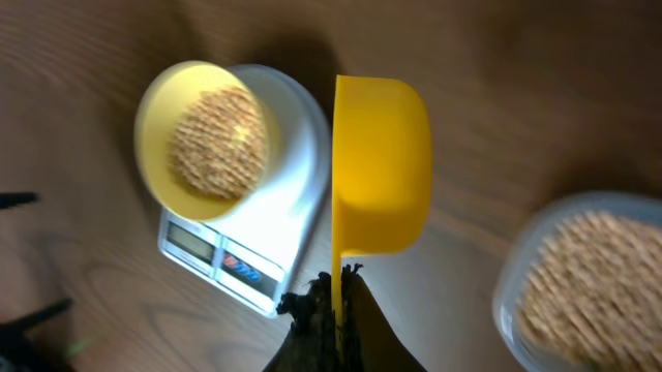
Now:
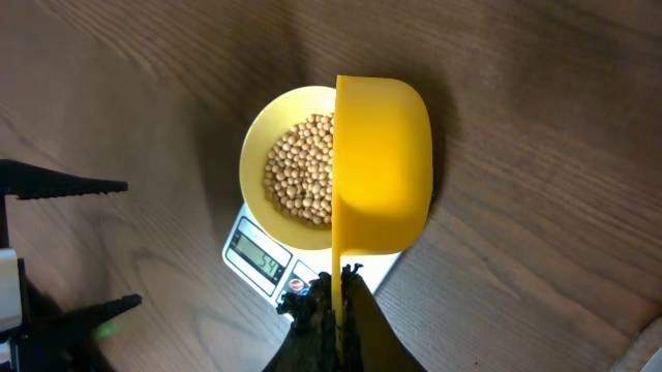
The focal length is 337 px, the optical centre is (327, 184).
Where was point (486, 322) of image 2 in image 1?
[404, 259]
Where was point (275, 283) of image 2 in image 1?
[210, 263]
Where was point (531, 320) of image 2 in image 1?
[441, 249]
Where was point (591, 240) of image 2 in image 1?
[477, 163]
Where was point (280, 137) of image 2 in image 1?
[178, 121]
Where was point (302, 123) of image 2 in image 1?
[198, 104]
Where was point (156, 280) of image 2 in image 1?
[109, 287]
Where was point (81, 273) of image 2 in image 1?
[37, 297]
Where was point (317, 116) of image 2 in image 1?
[208, 95]
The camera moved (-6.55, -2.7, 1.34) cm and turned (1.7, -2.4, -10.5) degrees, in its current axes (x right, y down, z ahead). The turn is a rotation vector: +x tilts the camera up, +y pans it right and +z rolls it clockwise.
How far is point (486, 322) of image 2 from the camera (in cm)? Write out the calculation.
Match in image 1: (404, 259)
Lens distortion: small
Corrected for the turn = (404, 259) rotated by (-1.7, 2.4, 10.5) degrees = (403, 285)
Disparity in x = 403 − 486 = -83 px
Pixels from centre = 403 − 327 = 76 px
Depth = (focal length × move right − pixels from centre × move ahead) / disparity = (337 × (-6.55) − 76 × 1.34) / (-83) = (-2207.35 − 101.84) / (-83) = -2309.19 / (-83) = 27.8 cm
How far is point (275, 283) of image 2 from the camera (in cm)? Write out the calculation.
Match in image 1: (210, 263)
Lens distortion: small
Corrected for the turn = (210, 263) rotated by (-1.7, 2.4, 10.5) degrees = (212, 251)
Disparity in x = 212 − 275 = -63 px
Pixels from centre = 212 − 327 = -115 px
Depth = (focal length × move right − pixels from centre × move ahead) / disparity = (337 × (-6.55) − (-115) × 1.34) / (-63) = (-2207.35 − (-154.1)) / (-63) = -2053.25 / (-63) = 32.6 cm
